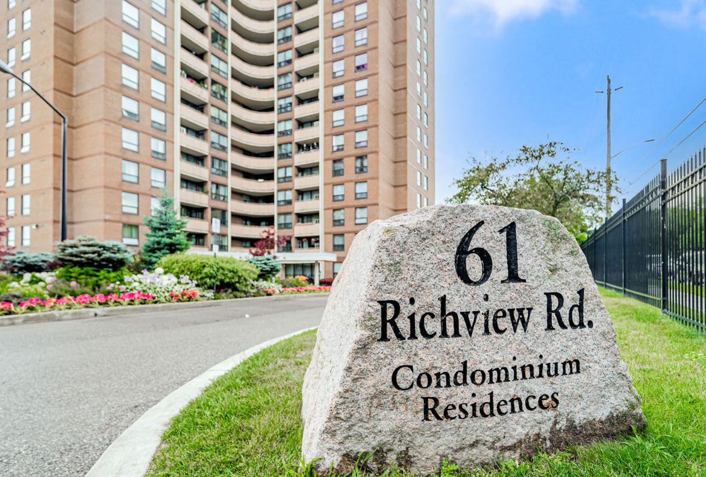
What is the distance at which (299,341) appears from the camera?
600 centimetres

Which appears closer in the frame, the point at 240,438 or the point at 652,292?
the point at 240,438

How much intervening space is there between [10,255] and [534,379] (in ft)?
71.1

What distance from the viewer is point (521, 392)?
2455 millimetres

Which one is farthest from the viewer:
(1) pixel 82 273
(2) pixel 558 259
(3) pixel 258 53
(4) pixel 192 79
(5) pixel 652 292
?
(3) pixel 258 53

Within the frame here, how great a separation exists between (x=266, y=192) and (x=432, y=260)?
41472 millimetres

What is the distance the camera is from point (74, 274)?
1336cm

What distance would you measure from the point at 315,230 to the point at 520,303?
3688cm

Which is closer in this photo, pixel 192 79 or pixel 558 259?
pixel 558 259

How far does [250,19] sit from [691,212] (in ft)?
153

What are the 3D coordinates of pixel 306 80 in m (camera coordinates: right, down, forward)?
(-4.64, -15.85, 40.63)

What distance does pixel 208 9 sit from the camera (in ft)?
122

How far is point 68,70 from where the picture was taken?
95.8ft

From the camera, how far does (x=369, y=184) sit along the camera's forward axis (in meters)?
36.4

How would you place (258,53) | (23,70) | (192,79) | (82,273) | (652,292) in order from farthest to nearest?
(258,53) > (192,79) > (23,70) > (82,273) > (652,292)

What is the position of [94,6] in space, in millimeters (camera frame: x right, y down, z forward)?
(-18152, -16227, 28389)

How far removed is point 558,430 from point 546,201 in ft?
72.5

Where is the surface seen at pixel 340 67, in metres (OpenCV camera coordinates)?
(-1.18, -16.14, 38.31)

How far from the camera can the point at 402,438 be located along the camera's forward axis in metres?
2.27

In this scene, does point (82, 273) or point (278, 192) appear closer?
point (82, 273)

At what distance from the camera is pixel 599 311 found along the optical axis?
2667 millimetres

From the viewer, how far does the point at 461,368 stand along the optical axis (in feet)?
7.84

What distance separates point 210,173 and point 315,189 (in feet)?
32.4
